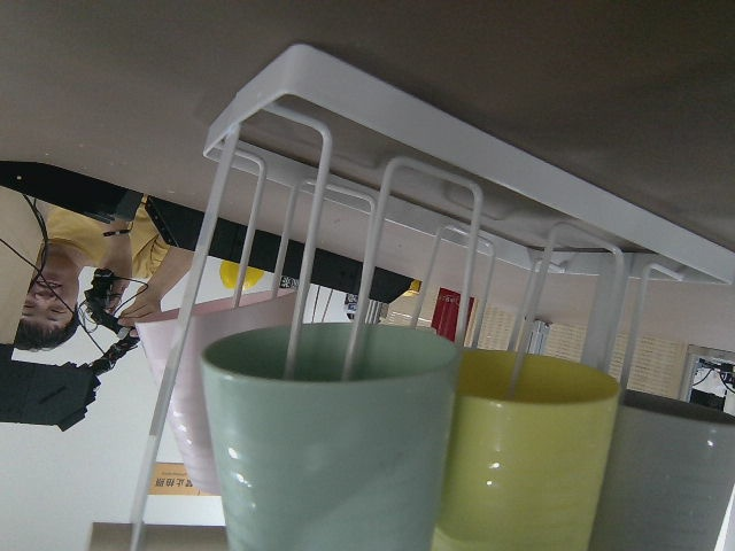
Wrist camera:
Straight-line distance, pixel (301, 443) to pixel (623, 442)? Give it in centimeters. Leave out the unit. 13.5
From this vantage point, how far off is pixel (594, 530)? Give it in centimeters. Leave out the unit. 20.7
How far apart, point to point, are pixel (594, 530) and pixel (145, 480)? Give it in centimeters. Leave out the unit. 17.0
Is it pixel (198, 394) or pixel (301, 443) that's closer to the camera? pixel (301, 443)
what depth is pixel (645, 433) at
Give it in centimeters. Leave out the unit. 19.7
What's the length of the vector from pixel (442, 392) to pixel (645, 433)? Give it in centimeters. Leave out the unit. 10.4
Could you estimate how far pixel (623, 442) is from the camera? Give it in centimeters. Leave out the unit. 20.1
